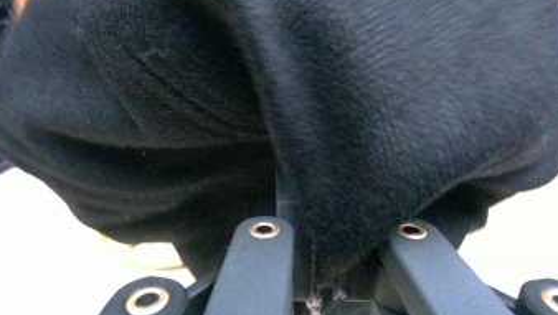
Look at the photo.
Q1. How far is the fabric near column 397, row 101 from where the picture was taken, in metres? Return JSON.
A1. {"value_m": 0.069}

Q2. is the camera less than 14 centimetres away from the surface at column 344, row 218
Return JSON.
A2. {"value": true}

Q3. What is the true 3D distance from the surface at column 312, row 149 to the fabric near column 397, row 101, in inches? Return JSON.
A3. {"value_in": 0.7}

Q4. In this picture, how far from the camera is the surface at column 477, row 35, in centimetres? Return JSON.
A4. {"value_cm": 7.3}

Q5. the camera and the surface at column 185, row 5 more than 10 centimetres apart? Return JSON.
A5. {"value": false}

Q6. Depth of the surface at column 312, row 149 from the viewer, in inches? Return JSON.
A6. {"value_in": 2.9}

